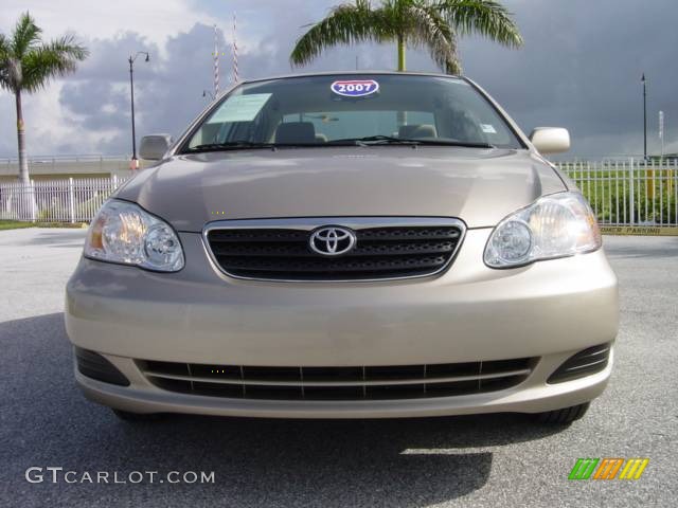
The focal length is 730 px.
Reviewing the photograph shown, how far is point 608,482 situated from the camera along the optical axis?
2396 millimetres

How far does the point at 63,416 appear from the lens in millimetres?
3137

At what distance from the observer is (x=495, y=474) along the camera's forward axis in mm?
2449

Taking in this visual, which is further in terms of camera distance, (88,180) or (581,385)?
(88,180)

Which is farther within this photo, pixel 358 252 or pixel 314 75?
pixel 314 75

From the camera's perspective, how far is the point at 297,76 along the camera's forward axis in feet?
13.6

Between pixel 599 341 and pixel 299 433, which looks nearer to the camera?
pixel 599 341

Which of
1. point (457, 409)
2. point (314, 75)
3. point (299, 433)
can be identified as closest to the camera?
point (457, 409)

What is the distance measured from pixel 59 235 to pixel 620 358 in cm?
1554

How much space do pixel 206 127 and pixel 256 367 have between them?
1810 mm

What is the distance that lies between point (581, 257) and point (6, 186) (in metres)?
26.6

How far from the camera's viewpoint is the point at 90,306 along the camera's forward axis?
2373 millimetres

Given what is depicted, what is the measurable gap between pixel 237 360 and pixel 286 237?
0.42 metres

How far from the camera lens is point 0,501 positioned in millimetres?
2312

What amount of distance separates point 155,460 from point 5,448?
24.7 inches

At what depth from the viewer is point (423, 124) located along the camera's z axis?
3.63 metres

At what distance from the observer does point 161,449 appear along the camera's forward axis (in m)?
2.73

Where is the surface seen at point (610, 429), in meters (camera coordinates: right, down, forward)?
(1.07, 0.69, 2.88)

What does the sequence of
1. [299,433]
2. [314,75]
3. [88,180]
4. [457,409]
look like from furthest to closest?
[88,180] → [314,75] → [299,433] → [457,409]

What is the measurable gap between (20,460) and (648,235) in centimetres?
1529

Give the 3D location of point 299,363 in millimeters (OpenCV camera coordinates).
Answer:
(-118, 327, 2176)

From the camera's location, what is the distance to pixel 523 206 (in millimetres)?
2441

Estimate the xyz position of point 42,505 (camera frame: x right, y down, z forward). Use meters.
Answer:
(-0.93, 0.79, 2.28)
